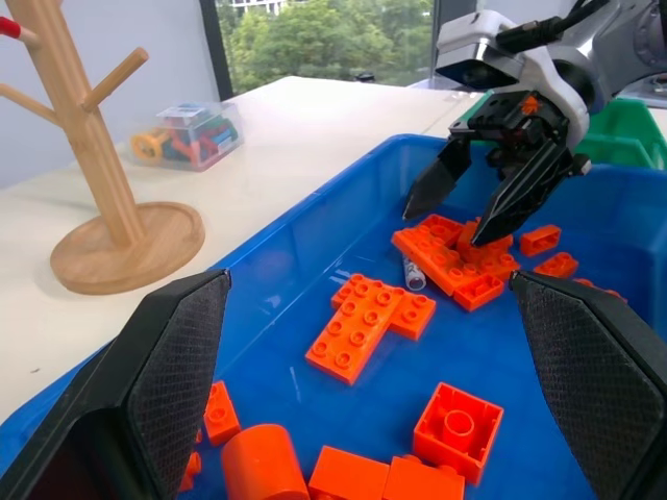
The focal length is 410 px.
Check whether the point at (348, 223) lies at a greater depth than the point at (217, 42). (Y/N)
N
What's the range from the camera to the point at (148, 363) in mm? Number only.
62
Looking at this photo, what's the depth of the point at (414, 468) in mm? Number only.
172
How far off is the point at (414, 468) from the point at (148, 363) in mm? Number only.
146
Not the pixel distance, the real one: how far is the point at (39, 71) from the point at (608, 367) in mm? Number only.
351
